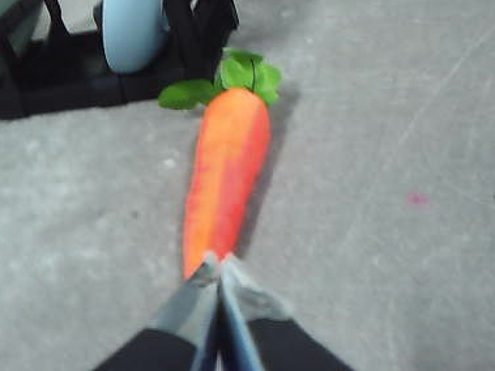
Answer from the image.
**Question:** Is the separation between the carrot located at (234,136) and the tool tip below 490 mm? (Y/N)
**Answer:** Y

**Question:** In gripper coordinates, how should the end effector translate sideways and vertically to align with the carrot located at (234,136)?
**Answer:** 8 mm right, 34 mm down

